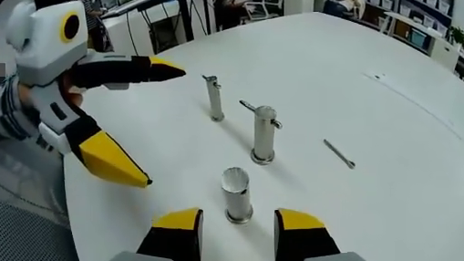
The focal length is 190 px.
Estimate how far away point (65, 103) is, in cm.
10.6
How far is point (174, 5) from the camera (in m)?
1.632
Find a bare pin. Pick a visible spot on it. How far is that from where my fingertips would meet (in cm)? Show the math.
Where the fingertips would meet: at (233, 214), depth: about 12.5 cm
Bare pin: at (236, 193), depth: about 11.7 cm
Ahead = object depth - fingertip depth = 11.7 - 12.5 = -0.8 cm
Right of the fingertips: about 0.2 cm
Down from the fingertips: about -2.0 cm
Straight-line distance = sqrt(ahead^2 + right^2 + down^2) = sqrt((-0.8)^2 + 0.2^2 + (-2.0)^2) = 2.2 cm
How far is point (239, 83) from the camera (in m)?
0.330
